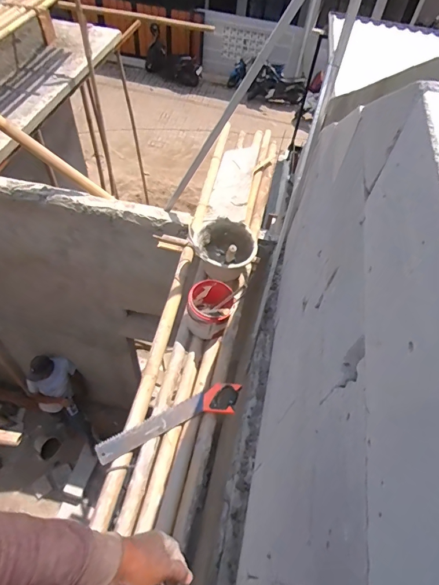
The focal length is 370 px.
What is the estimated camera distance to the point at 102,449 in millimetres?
1260

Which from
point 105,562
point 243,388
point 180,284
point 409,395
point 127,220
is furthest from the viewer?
point 127,220

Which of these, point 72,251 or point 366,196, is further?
point 72,251

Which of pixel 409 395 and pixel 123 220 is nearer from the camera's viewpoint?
pixel 409 395

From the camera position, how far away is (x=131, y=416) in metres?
1.34

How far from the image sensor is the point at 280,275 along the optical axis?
177.9 cm

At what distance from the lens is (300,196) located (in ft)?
5.76

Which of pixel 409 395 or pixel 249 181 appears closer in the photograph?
pixel 409 395

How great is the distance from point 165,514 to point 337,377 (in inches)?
36.22

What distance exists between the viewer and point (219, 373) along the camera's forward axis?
4.849 feet

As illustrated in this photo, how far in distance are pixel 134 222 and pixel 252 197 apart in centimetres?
66.0

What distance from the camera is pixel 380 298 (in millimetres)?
467

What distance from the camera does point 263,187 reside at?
6.854 ft

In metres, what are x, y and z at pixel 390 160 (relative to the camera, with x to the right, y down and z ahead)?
(0.254, -0.196, 0.551)

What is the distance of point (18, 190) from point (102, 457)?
1286 millimetres

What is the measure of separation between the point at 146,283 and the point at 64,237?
2.168 ft

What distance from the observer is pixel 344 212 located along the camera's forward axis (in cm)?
77.4

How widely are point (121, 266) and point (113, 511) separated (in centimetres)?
154.1

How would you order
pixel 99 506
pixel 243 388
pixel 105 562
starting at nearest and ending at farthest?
pixel 105 562, pixel 99 506, pixel 243 388

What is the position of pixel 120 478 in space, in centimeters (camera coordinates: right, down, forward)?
(-33.0, 61.9, 123.3)

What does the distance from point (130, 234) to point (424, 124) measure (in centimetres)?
189.3

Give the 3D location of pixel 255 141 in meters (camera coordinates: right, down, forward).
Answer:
(0.225, -0.937, 2.303)

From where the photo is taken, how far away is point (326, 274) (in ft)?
2.65
